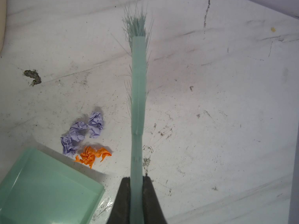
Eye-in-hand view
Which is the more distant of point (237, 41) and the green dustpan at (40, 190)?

Point (237, 41)

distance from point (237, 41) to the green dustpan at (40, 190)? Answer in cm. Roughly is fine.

49cm

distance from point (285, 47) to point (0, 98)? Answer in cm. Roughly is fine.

61cm

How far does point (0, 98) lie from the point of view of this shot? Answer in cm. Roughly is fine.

20cm

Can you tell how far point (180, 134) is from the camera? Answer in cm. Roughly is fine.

28cm

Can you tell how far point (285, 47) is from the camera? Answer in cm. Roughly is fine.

35cm

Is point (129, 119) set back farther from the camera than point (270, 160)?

Nope

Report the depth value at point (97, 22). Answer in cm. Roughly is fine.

24cm

